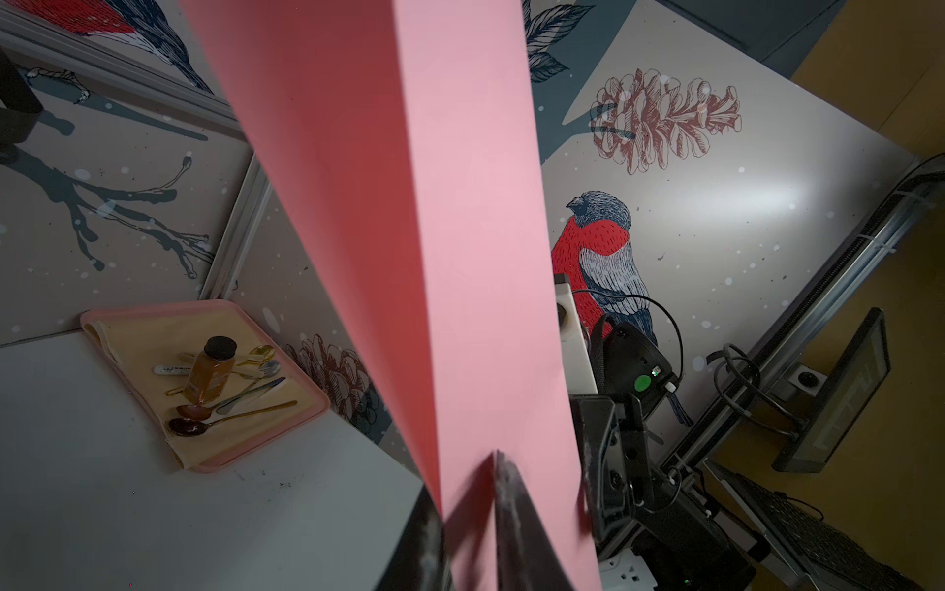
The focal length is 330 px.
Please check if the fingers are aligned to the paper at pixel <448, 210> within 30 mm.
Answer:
No.
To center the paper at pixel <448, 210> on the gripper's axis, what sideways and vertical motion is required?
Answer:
The alignment correction needed for the paper at pixel <448, 210> in the gripper frame is 5 mm to the left and 70 mm up.
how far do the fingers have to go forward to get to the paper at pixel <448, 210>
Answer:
Counting only the direction the gripper points, the paper at pixel <448, 210> is ahead of the jaw tips by 8 mm.
